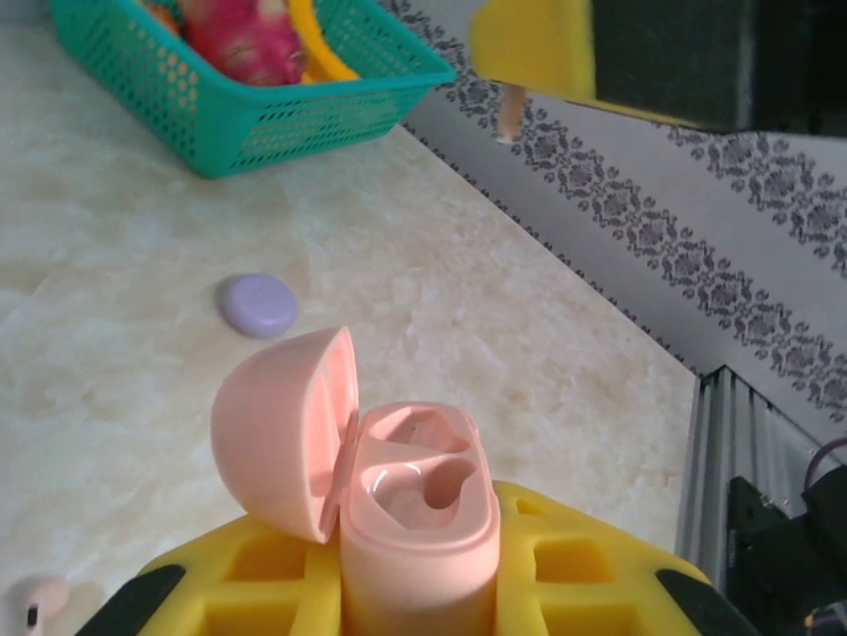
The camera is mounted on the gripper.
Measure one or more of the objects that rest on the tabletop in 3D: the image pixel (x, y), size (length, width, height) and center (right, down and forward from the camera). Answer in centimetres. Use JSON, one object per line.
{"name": "purple round object", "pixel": [256, 305], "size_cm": [4.8, 4.1, 2.1], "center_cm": [-11.2, -0.5, 35.2]}

